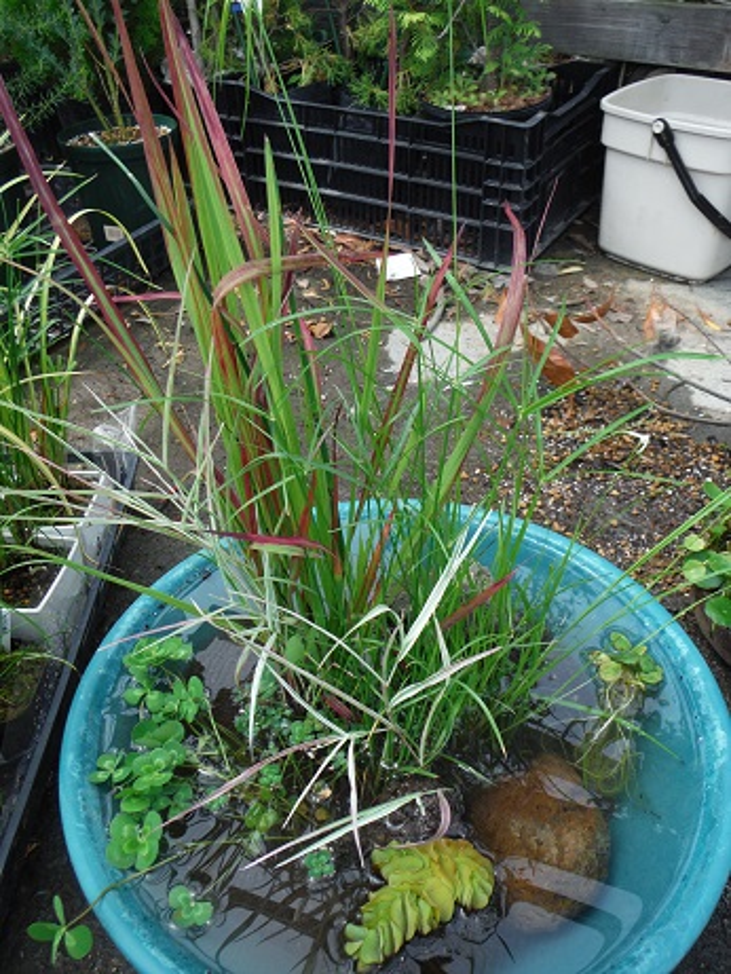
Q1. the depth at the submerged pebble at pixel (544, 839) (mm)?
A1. 880 mm

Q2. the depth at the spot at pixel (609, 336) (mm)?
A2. 1449 mm

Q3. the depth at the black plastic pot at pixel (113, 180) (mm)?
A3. 1565 mm

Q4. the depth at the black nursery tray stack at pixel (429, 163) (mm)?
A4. 1555 mm

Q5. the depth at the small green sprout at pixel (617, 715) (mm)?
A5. 904 mm

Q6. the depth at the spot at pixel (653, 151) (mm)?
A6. 1507 mm

